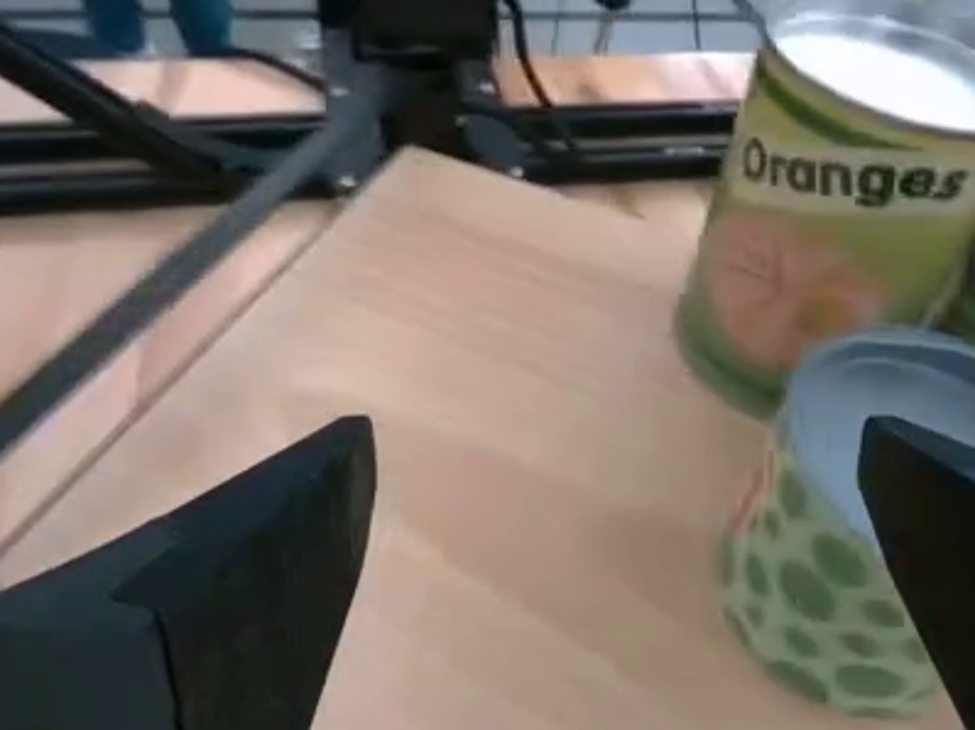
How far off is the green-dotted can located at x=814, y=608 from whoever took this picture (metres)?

About 0.154 metres.

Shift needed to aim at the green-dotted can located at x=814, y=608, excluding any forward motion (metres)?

Right by 0.040 metres, down by 0.053 metres.

